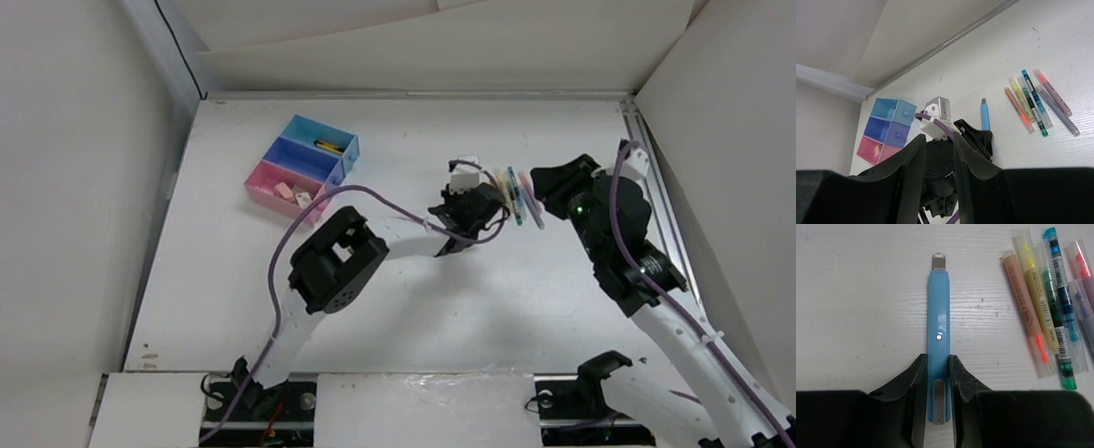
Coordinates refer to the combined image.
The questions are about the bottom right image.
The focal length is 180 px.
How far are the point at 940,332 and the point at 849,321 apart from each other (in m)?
0.075

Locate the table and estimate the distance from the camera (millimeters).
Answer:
(856,316), 148 millimeters

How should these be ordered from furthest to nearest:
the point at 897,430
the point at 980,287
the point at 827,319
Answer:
the point at 980,287
the point at 827,319
the point at 897,430

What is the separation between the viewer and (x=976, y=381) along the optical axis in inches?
3.53

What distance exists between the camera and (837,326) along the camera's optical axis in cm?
14.6

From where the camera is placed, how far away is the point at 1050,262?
17.2 cm

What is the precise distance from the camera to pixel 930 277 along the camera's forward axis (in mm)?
156

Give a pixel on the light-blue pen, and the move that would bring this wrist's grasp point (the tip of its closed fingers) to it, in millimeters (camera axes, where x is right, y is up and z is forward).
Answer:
(938,312), offset (0, 37, 2)

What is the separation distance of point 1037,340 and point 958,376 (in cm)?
10.2

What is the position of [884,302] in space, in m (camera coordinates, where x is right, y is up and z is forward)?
(-0.052, 0.030, 0.153)

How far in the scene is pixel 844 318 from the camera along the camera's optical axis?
5.79 inches

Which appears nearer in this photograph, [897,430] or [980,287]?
[897,430]

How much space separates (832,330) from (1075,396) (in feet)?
0.529

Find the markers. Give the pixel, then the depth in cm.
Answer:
[1047, 308], 16.6 cm

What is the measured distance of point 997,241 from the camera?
173 millimetres

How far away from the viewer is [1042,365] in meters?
0.166

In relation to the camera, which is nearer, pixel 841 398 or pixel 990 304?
pixel 841 398

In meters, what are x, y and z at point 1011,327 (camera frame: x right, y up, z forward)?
(0.059, 0.010, 0.167)

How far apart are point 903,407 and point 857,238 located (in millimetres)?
153

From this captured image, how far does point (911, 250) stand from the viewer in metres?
0.160
